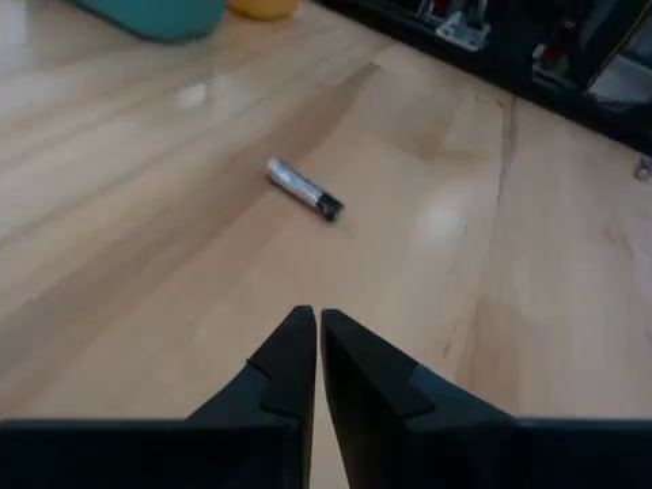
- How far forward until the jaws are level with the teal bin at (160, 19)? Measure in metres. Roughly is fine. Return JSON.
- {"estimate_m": 0.23}
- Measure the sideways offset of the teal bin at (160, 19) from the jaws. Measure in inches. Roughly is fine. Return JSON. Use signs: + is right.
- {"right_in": -3}
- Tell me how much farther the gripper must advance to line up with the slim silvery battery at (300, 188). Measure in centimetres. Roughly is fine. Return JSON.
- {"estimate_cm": 12}
